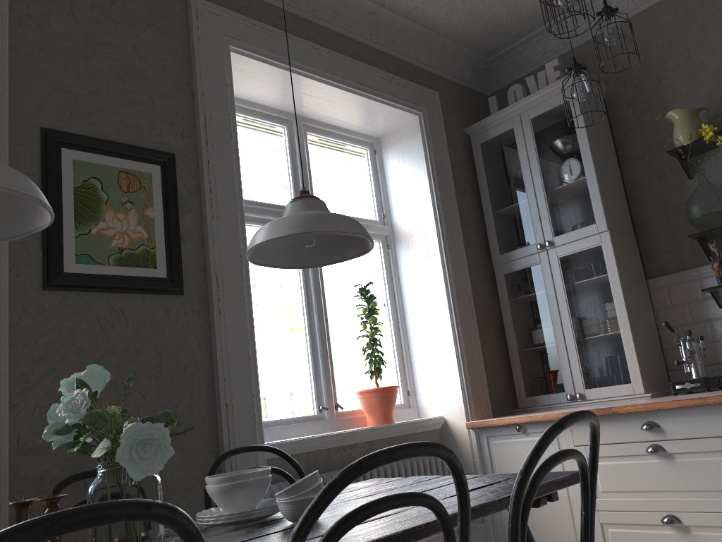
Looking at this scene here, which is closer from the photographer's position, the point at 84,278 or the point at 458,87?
the point at 84,278

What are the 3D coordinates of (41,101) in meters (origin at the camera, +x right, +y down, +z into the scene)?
(-1.30, -0.64, 2.34)

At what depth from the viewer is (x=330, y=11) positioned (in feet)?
11.8

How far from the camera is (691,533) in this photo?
266cm

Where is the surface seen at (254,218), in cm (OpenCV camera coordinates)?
(-72, -28, 338)

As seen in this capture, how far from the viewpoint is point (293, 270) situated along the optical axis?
26.3 ft

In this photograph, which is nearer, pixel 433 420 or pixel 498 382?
pixel 433 420

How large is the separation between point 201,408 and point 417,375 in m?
1.65

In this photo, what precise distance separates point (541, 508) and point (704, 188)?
189cm

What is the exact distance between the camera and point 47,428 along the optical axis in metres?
1.21

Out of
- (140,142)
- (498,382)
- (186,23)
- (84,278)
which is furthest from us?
(498,382)

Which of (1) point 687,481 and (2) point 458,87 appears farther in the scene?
(2) point 458,87

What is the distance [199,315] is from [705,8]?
3251 millimetres

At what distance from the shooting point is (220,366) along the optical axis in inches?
100

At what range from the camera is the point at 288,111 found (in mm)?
3686

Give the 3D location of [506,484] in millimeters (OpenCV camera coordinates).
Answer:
(333, 599, 1753)

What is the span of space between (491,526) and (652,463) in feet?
3.27

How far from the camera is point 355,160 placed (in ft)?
30.7

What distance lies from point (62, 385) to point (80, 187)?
1323mm

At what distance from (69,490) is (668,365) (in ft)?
10.0

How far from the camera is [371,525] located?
4.61 feet

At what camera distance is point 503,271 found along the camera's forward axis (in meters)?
3.97

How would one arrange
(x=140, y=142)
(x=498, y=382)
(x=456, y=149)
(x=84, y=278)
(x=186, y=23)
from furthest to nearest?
(x=456, y=149)
(x=498, y=382)
(x=186, y=23)
(x=140, y=142)
(x=84, y=278)
